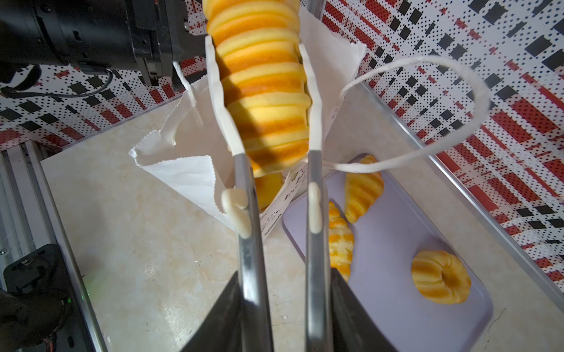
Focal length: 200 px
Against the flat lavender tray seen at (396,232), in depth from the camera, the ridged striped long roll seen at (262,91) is closer.
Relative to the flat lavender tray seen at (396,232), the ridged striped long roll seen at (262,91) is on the left in the image.
